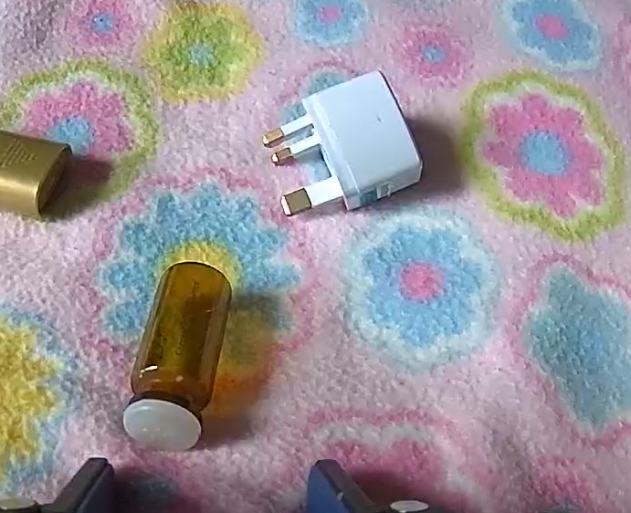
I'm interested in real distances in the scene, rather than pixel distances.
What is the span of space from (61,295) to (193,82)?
4.21 inches

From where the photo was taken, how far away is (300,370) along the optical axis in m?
0.188

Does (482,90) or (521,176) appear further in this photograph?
(482,90)

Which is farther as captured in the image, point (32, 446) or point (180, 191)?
point (180, 191)

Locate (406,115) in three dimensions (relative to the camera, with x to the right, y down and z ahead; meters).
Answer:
(0.035, -0.053, 0.253)

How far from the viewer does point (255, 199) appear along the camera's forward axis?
0.230 m

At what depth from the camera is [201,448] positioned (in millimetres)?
163

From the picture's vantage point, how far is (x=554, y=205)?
230 millimetres

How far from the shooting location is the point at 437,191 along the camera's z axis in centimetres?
23.4

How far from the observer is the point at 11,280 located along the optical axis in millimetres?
194

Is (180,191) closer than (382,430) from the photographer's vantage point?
No

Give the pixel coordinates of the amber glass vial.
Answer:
(181, 337)

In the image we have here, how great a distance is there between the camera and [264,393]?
0.180 metres

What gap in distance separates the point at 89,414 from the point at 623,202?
0.195 m

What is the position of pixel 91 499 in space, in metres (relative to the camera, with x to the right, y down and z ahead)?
(-0.039, 0.043, 0.110)

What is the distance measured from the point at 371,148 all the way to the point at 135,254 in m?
0.081

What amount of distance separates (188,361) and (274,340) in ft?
0.118

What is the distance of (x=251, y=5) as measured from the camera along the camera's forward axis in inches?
11.00
